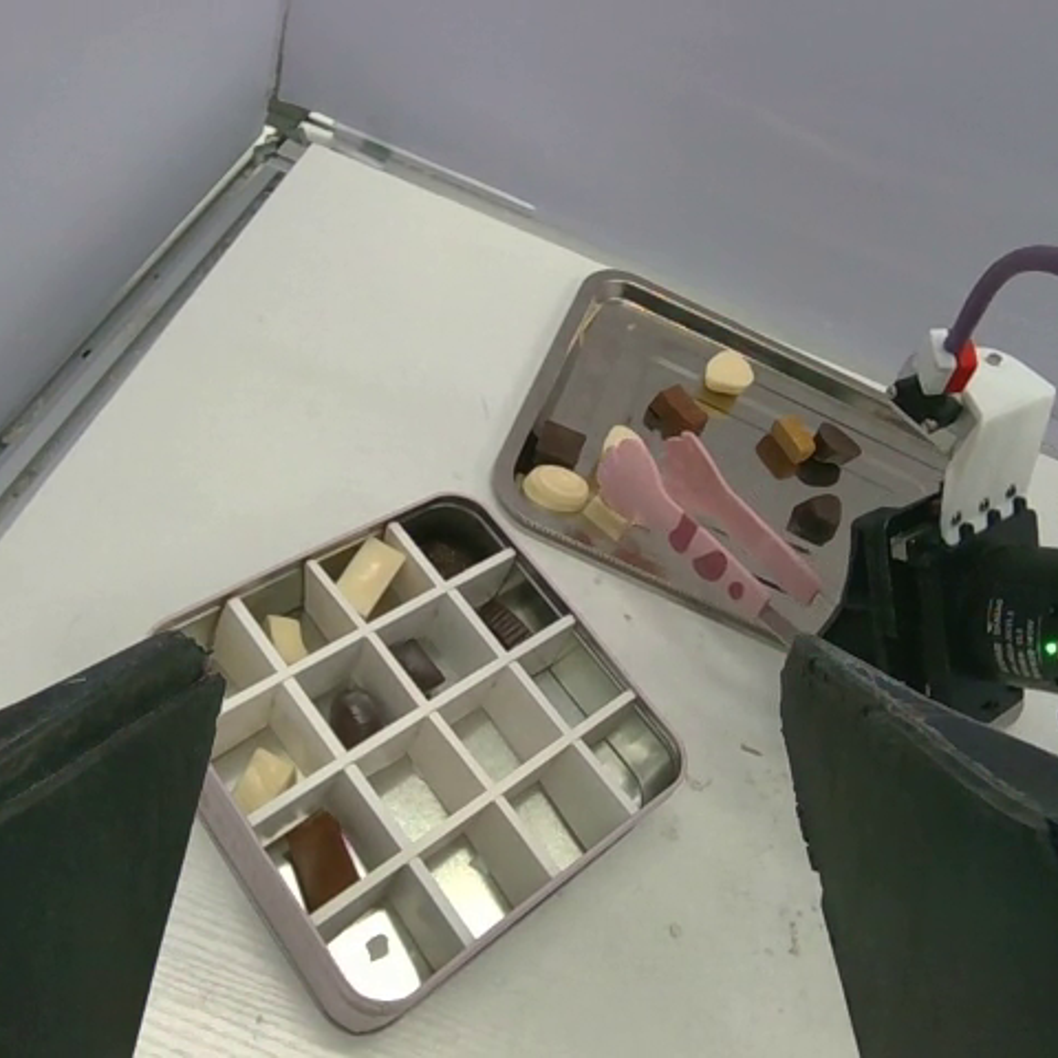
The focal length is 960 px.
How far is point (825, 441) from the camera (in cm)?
65.9
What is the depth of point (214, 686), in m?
0.150
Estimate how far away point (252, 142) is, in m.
0.724
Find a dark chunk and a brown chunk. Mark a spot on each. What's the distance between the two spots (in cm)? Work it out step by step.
Dark chunk: at (816, 519), depth ≈ 61.5 cm
Brown chunk: at (316, 838), depth ≈ 38.6 cm
Difference across the image ≈ 30.5 cm
Depth difference = 61.5 - 38.6 = 22.9 cm
Straight-line distance = √(difference across the image² + depth difference²) = √(30.5² + 22.9²) = 38.1 cm
